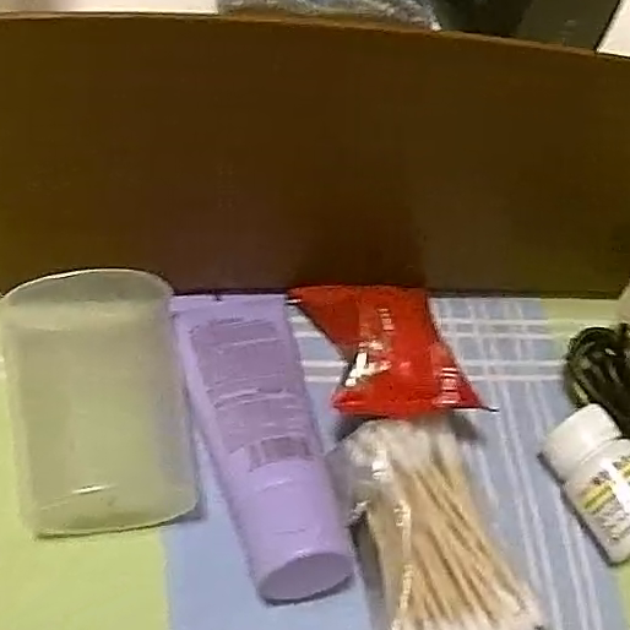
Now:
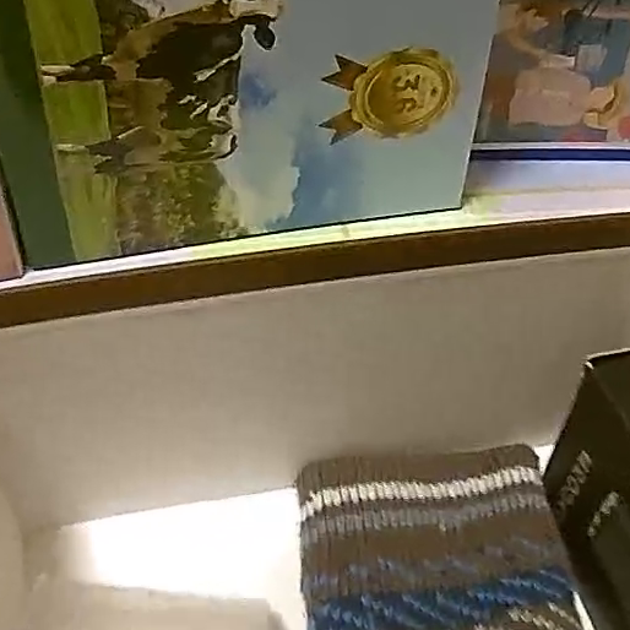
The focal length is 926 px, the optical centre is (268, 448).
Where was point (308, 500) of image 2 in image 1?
out of view
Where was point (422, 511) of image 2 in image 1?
out of view
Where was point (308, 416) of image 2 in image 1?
out of view
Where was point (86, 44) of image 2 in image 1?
out of view
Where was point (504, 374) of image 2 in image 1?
out of view
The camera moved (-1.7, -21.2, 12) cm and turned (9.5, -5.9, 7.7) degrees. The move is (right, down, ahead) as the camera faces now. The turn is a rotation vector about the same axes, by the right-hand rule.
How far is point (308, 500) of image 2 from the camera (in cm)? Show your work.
Match in image 1: out of view, so can't triangulate
Depth by eye ≈ 30.2 cm
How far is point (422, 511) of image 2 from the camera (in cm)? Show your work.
Match in image 1: out of view, so can't triangulate
Depth by eye ≈ 29.7 cm
